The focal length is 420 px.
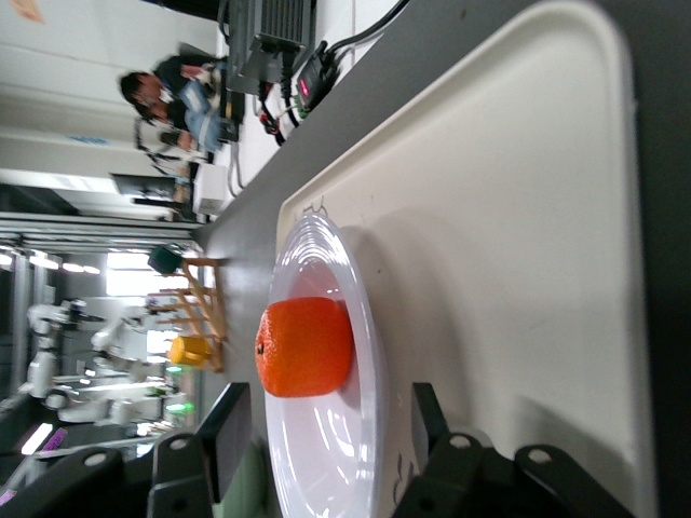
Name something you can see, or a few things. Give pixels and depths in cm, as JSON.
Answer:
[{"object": "plate", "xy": [323, 474], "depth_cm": 29.5}, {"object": "orange", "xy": [306, 349], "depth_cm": 25.9}]

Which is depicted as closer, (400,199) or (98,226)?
(400,199)

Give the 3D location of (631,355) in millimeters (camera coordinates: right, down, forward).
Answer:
(77, 26, 113)

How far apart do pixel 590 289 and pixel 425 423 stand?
0.065 m

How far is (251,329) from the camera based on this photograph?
0.640 m

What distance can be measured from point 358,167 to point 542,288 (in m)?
0.173

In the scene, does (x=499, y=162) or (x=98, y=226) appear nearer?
(x=499, y=162)

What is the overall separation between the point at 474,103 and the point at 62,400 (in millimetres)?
2769

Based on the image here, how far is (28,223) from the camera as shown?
1272 mm

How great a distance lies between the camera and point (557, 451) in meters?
0.104

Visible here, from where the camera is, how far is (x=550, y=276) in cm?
14.2

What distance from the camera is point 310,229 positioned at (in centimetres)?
27.0

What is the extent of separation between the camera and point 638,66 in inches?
4.71

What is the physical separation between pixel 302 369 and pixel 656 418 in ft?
0.618

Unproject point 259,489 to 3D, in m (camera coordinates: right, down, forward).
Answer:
(-0.111, 0.286, 0.518)

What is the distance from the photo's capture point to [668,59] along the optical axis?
0.113 meters

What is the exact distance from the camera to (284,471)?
1.061 ft
